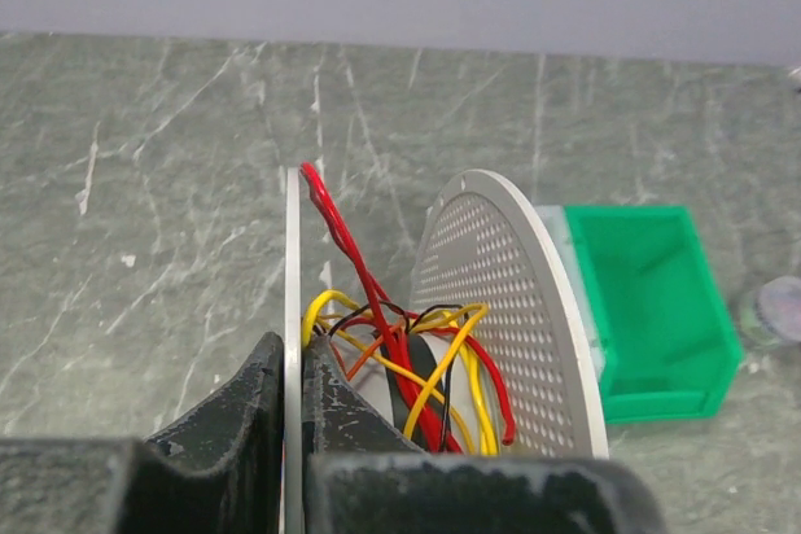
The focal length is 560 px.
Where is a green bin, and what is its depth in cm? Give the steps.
Position in the image: (673, 353)
Opposite edges: (638, 208), (680, 417)
Size in pixels = sqrt((680 - 638)**2 + (417 - 208)**2) = 213 px
Real size ~ 18.2 cm
Distance from the camera = focal length * real size / size in pixels = 560 * 18.2 / 213 = 47.8 cm
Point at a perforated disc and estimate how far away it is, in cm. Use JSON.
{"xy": [486, 259], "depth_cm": 17.4}
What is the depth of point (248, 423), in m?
0.088
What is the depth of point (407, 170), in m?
0.575
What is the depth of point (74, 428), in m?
0.443
